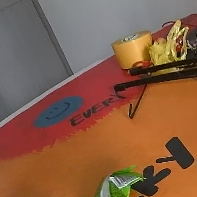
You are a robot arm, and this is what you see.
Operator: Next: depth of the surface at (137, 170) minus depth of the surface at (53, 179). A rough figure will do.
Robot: -41 mm
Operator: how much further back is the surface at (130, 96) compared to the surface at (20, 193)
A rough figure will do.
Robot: 106 mm
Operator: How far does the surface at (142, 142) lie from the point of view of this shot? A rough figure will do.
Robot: 289 mm
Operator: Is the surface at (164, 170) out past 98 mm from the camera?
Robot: Yep
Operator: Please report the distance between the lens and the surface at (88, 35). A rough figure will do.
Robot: 1540 mm
